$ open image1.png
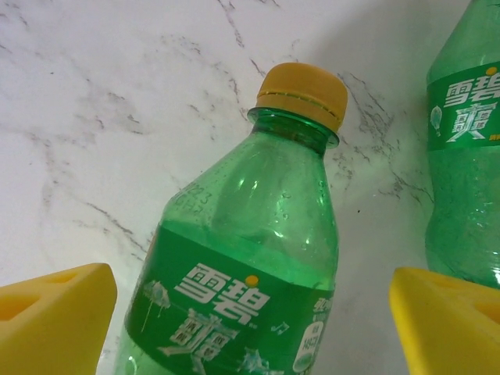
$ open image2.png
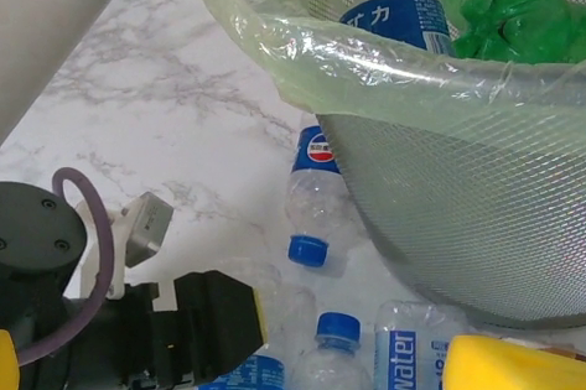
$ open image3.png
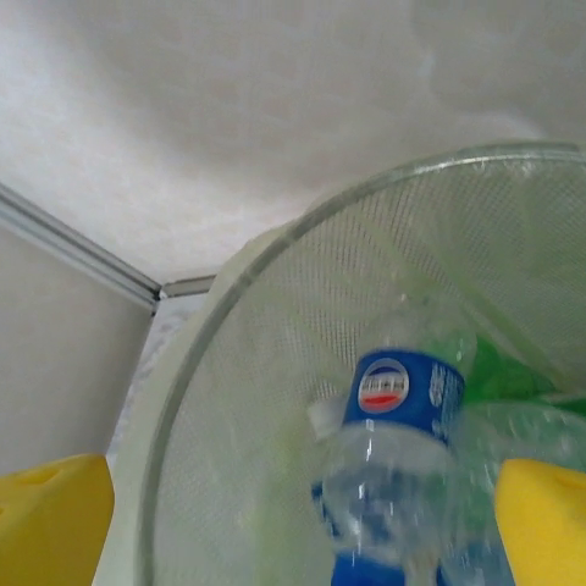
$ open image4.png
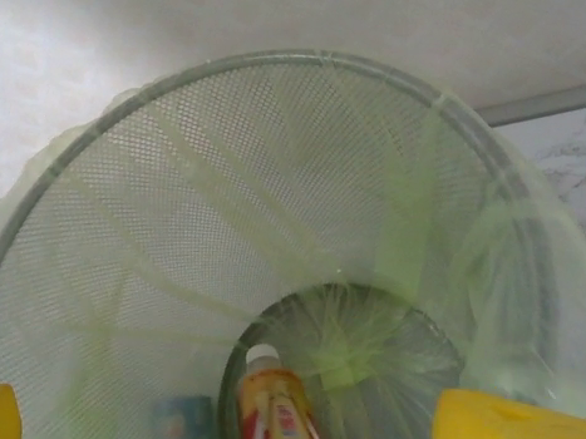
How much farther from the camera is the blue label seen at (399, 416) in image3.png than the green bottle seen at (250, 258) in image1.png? 141 mm
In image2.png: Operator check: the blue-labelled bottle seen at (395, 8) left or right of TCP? right
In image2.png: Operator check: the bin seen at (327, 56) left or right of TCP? right
